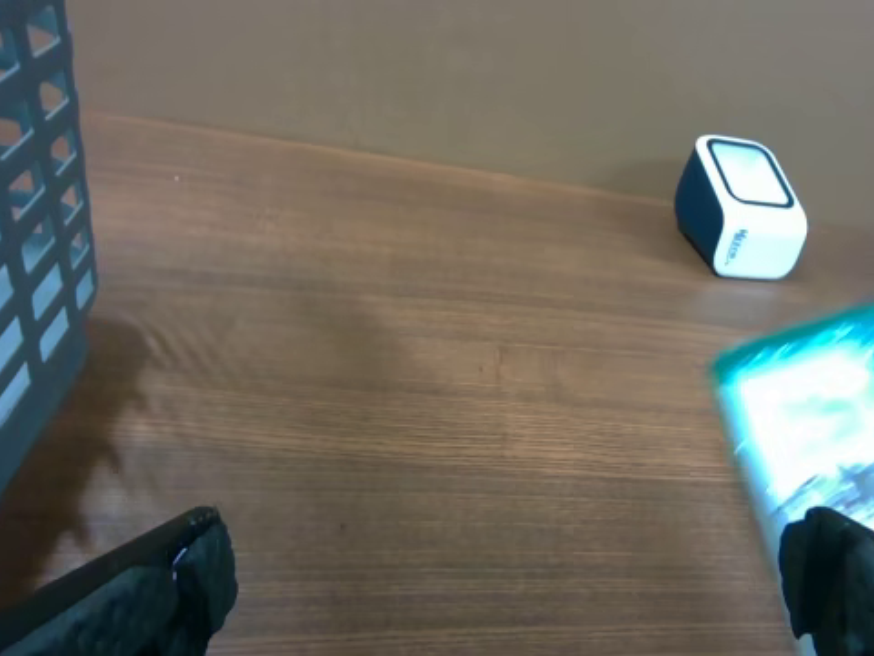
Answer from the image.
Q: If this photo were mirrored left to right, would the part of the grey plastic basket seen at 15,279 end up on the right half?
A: Yes.
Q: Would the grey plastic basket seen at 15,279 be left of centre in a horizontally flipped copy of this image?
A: No.
